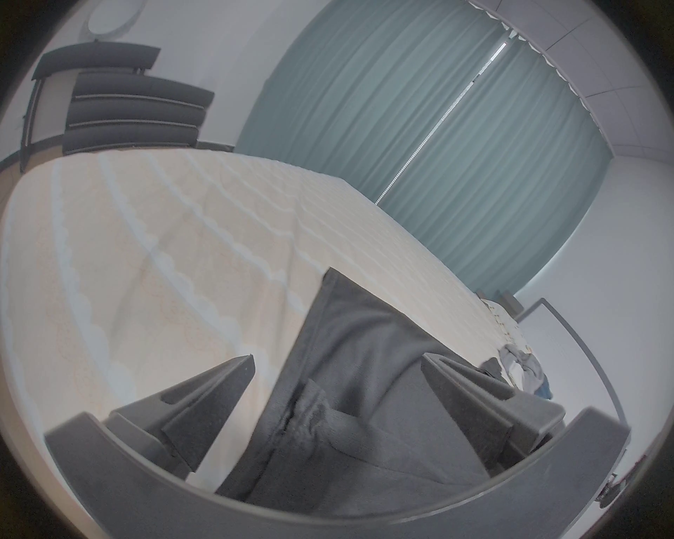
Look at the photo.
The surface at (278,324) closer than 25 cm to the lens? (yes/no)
yes
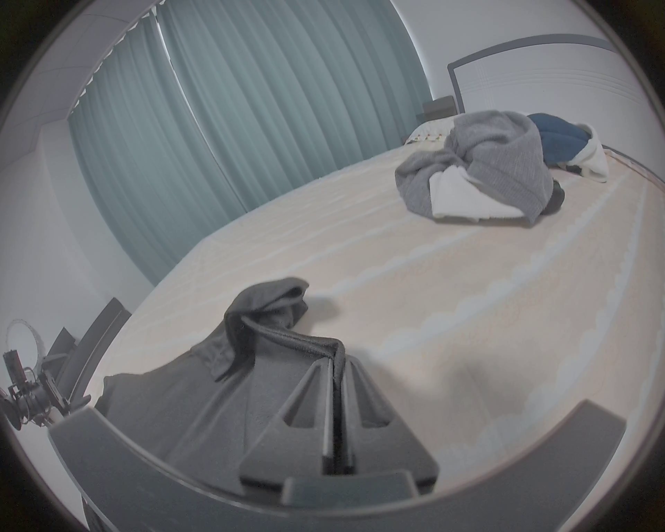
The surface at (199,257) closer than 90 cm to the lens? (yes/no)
yes
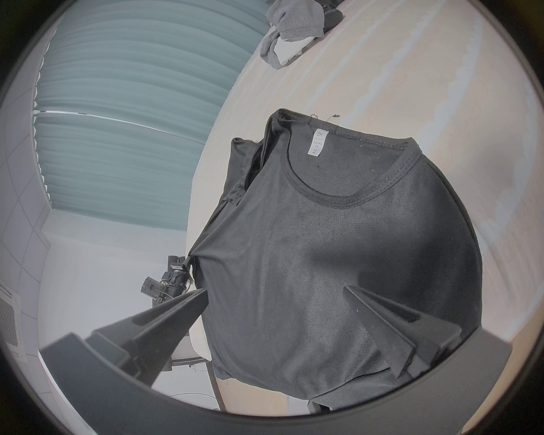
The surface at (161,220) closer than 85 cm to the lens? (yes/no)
no
